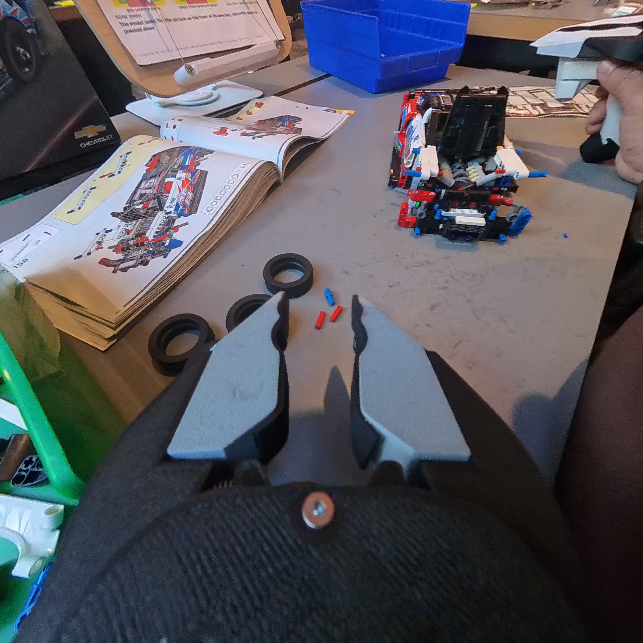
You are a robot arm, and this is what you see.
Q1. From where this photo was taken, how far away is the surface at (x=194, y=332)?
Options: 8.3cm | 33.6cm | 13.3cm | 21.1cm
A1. 21.1cm

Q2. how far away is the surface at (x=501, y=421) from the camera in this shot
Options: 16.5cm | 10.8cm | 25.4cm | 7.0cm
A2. 7.0cm

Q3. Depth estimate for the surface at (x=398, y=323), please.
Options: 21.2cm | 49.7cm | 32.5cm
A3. 21.2cm

